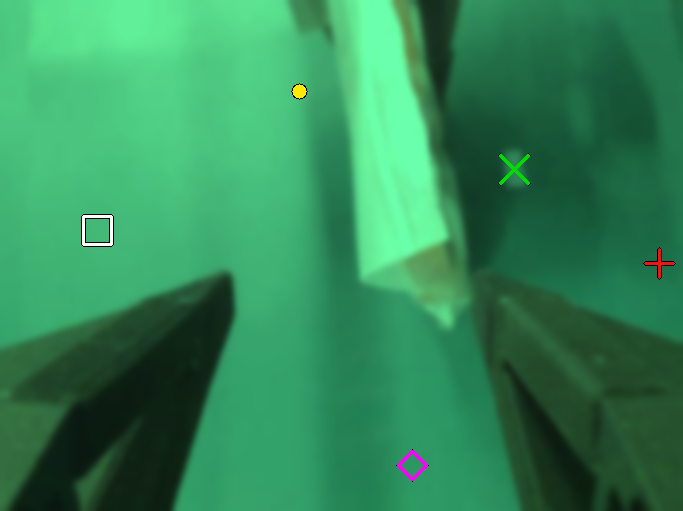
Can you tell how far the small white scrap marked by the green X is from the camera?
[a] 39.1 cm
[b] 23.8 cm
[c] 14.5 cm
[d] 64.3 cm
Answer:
[a]
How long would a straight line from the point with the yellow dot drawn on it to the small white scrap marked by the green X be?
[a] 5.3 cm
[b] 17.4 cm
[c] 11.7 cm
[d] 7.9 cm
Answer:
[c]
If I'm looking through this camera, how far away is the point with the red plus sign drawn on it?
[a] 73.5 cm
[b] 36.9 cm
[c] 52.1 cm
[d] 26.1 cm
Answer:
[b]
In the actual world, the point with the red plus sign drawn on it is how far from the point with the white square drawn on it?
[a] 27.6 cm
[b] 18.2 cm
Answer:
[a]
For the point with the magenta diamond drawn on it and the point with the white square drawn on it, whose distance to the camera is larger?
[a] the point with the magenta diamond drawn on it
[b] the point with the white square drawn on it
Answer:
[b]
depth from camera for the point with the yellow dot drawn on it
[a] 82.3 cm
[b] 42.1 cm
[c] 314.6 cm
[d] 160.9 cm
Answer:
[b]
